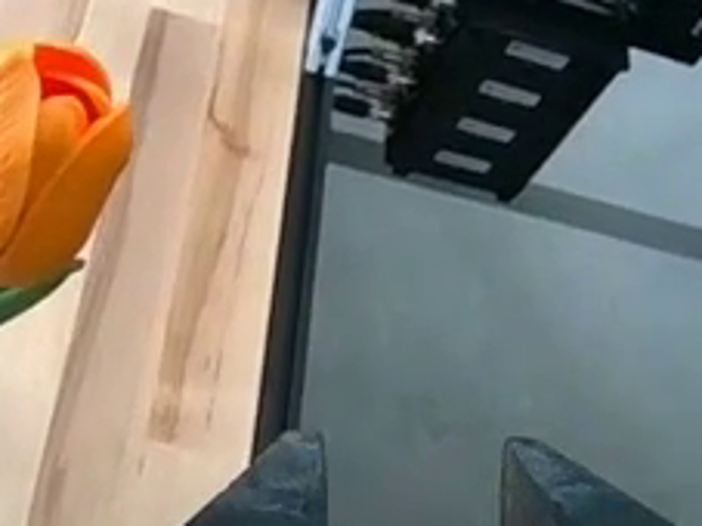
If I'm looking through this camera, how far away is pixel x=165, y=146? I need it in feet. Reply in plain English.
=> Roughly 1.8 ft from the viewpoint.
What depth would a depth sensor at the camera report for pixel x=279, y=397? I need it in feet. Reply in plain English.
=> Looks like 1.6 ft.
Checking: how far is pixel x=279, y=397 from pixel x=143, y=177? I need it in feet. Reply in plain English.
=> Around 0.5 ft, point to point.
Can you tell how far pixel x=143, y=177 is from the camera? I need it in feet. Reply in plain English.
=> Pixel x=143, y=177 sits about 1.8 ft away.
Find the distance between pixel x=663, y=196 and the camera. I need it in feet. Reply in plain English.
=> Close to 6.3 ft.
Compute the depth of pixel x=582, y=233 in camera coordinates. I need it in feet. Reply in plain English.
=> About 6.0 ft from the camera.
